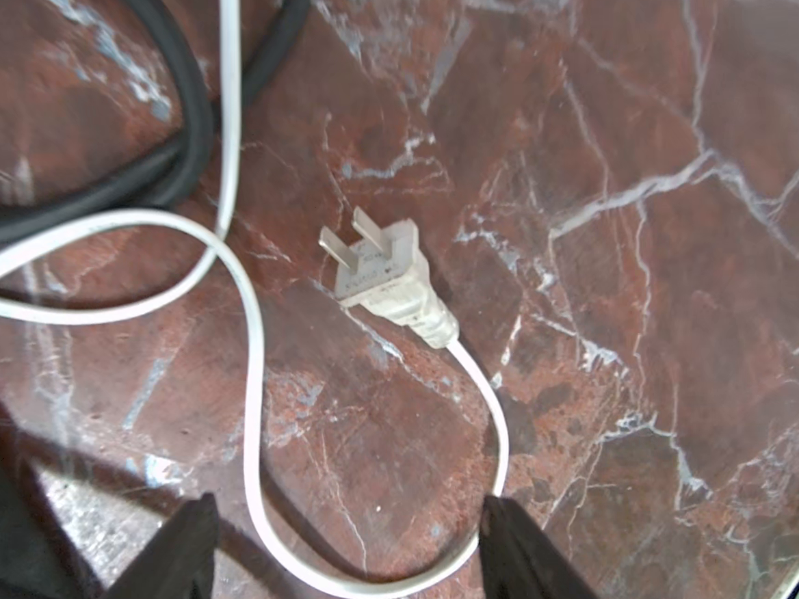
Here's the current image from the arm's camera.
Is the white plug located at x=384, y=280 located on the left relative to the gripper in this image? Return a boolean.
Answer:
false
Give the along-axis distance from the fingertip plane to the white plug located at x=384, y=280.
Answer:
2.2 inches
